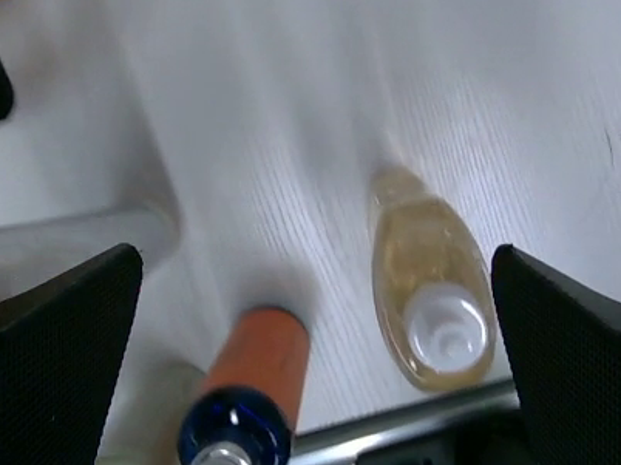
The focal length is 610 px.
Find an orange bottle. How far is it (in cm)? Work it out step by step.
Location: (258, 379)
Opposite edges: (189, 412), (293, 431)
Apparent size = sqrt((293 - 189)^2 + (431 - 412)^2) = 106 px
True size ≈ 5.0 cm
Distance = focal length * true size / apparent size = 610 * 5.0 / 106 = 28.8 cm
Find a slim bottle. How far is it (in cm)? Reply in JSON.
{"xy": [53, 251], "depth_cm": 28.2}
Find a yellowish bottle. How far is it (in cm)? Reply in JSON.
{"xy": [433, 297], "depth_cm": 23.0}
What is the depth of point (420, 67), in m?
0.39
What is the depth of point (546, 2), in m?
0.38
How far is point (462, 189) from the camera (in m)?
0.40
